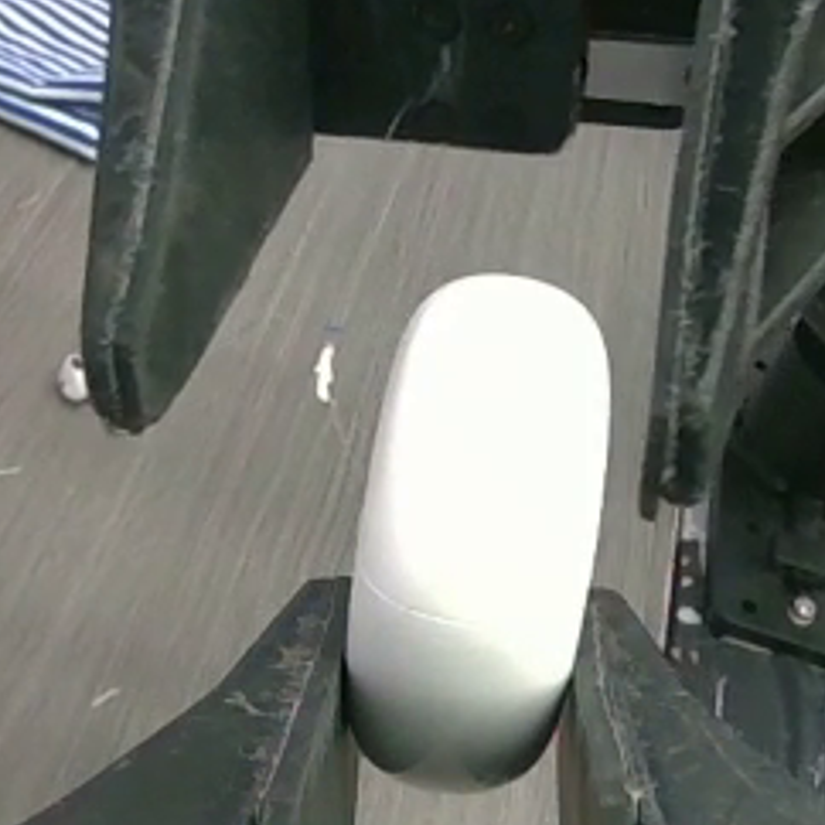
Whats the length of the white charging case
Report lengths in centimeters. Round it. Measured end to end, the white charging case is approximately 5cm.
narrower than 0.8cm, the white charging case? Reply YES or NO. NO
What distance is the white charging case from the camera at? Report lengths in centimeters. Round it. In camera coordinates, the white charging case has a depth of 11cm.
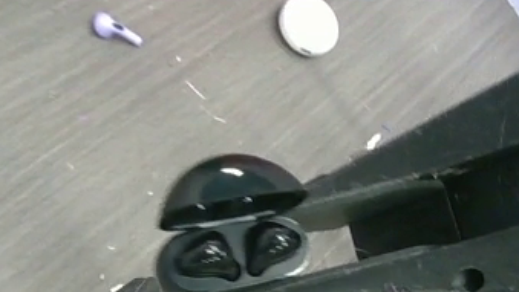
narrower than 4cm, the white round case? Reply YES or NO. NO
What distance is the loose lilac earbud from the camera at? Report lengths in centimeters. Round it. In camera coordinates, the loose lilac earbud has a depth of 39cm.
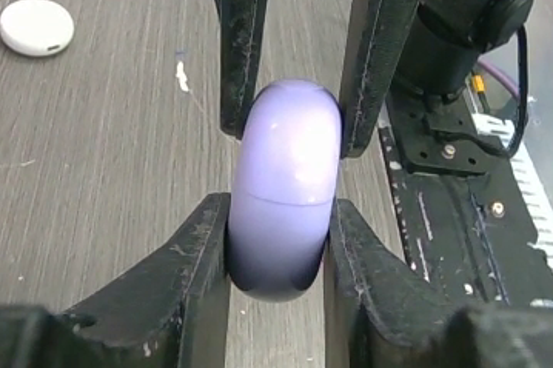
What distance is the worktop from the camera at? Report lengths in centimeters. Round it. In camera coordinates, the worktop has a depth of 33cm.
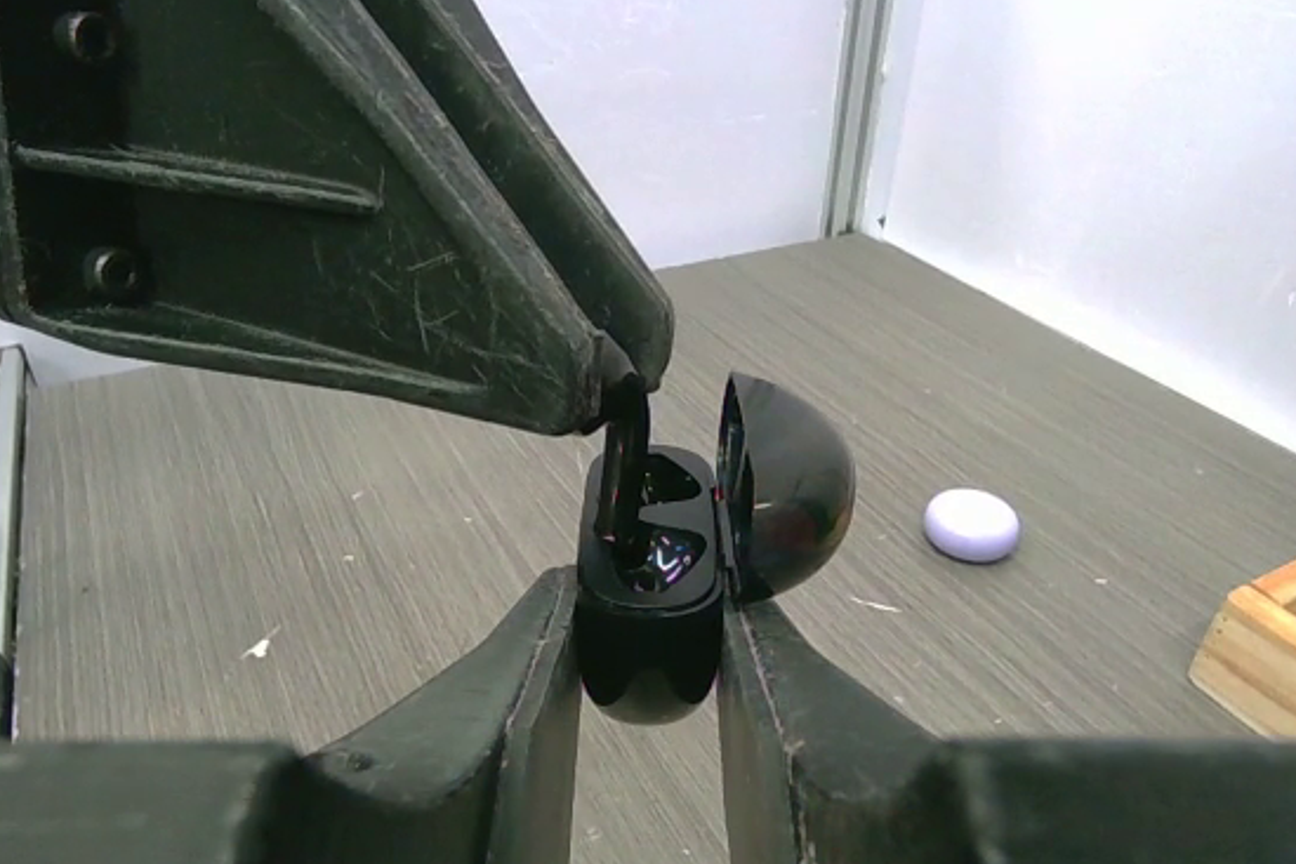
What distance is the black round plastic charging case at pixel (646,622) from the camera at? Report lengths in centimeters. Round it. In camera coordinates, the black round plastic charging case at pixel (646,622) has a depth of 12cm.
